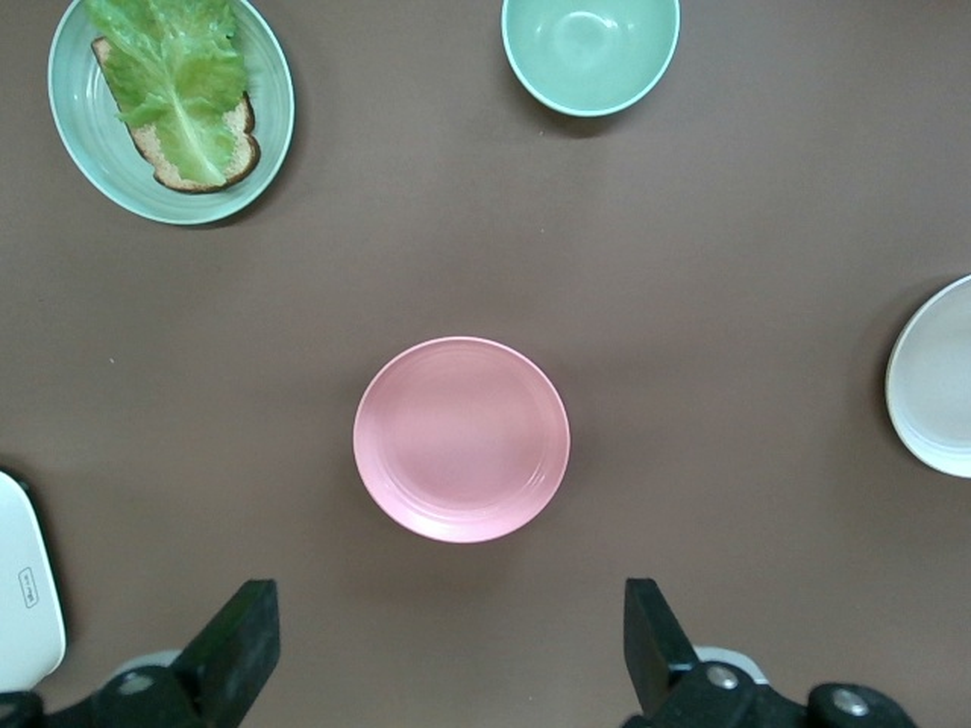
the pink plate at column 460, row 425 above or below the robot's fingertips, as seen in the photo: above
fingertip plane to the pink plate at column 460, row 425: 39.3 cm
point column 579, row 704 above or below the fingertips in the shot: below
